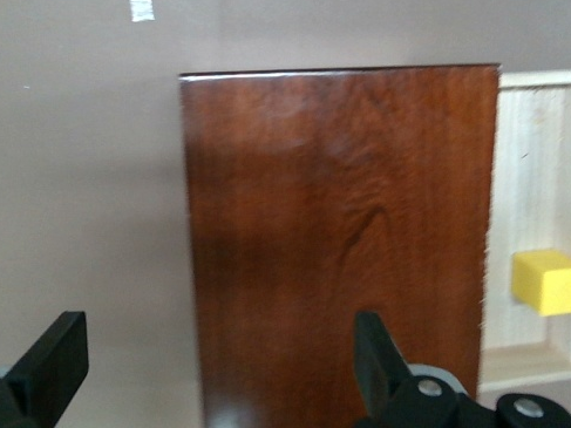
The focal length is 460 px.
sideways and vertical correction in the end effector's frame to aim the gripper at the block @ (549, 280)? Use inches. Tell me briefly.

It's 12.3 inches to the right and 3.7 inches down.

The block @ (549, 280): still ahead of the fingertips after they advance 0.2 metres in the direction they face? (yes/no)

Yes.

